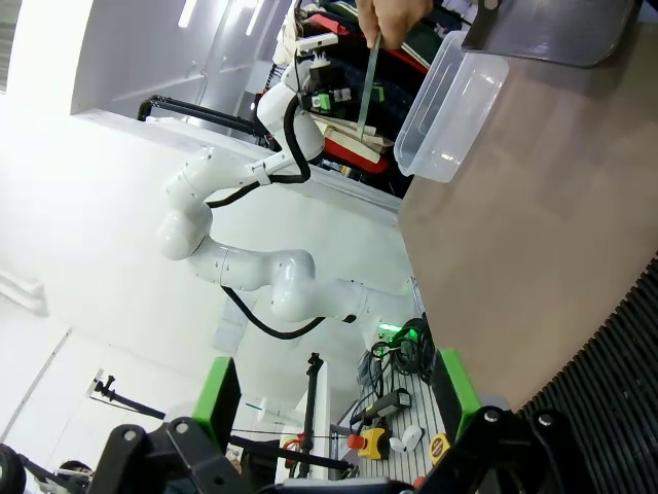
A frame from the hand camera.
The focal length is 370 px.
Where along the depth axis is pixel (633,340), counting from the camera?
about 0.23 m
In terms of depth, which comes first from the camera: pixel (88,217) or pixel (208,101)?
pixel (88,217)
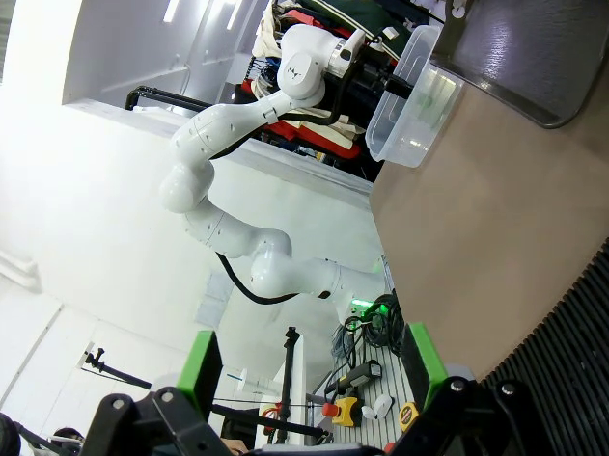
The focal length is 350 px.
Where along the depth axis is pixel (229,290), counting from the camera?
about 2.40 m
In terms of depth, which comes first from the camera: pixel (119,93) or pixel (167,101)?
pixel (167,101)
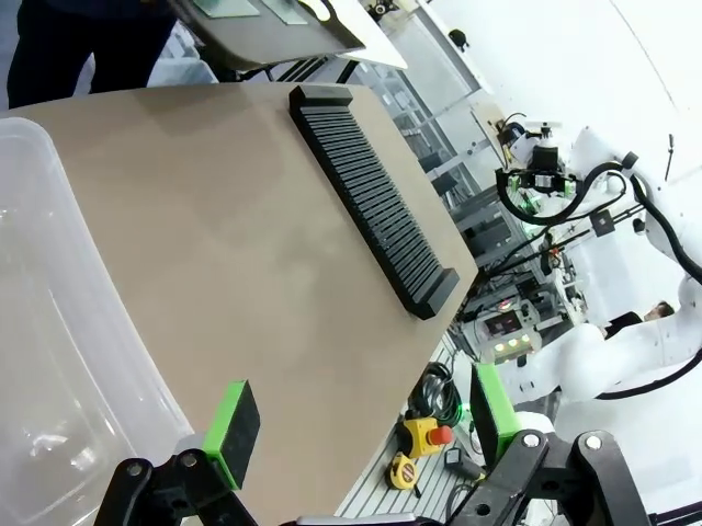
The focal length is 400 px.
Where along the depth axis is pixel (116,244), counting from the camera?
about 0.36 m
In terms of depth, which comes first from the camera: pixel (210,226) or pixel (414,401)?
pixel (210,226)
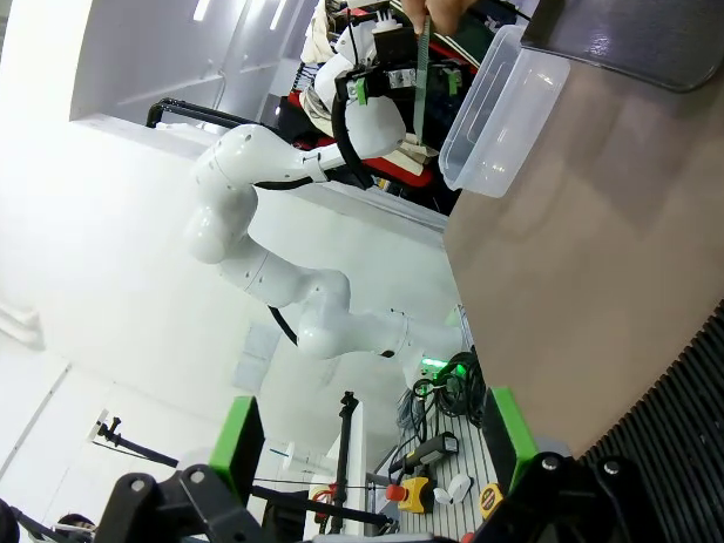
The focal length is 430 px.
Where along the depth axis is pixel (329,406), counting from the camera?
about 2.53 m
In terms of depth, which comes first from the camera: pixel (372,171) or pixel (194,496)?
pixel (194,496)
